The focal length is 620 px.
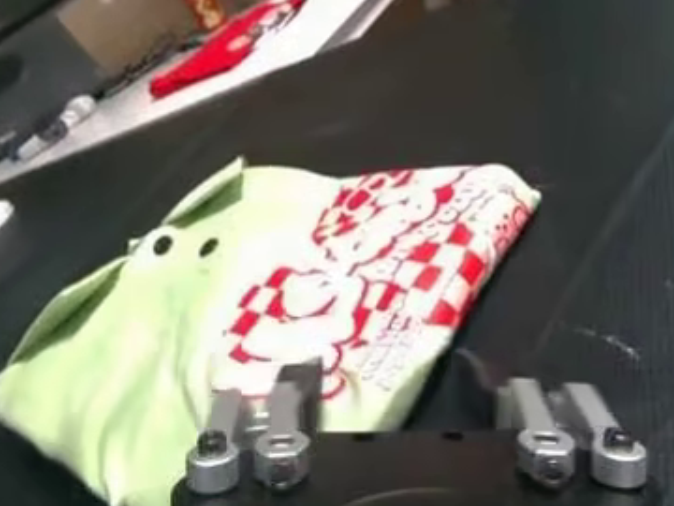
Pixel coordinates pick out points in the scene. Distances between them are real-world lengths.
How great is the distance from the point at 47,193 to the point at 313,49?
469 mm

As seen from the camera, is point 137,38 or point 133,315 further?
point 137,38

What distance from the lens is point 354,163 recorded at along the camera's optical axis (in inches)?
17.33

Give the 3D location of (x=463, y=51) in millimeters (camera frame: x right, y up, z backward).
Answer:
(103, 163, -487)

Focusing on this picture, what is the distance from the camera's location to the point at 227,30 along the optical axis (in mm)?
1103

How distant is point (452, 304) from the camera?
0.813 ft

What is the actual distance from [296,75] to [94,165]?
40.8cm

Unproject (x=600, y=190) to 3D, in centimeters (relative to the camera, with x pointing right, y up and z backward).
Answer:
(12.1, 2.9, -27.6)

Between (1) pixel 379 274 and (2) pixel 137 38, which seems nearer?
(1) pixel 379 274

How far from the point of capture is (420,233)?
0.941 feet

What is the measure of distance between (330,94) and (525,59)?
0.214m

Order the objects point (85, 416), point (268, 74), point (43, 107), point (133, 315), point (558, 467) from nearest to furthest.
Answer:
point (558, 467) < point (85, 416) < point (133, 315) < point (268, 74) < point (43, 107)

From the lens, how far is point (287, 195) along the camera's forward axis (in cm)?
36.8

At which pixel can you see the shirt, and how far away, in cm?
(156, 342), 31.5 cm

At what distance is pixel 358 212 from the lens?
32.2 centimetres

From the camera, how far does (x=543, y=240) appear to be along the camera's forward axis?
0.890ft

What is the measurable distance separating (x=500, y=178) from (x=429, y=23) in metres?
0.346

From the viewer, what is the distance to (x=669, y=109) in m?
0.292
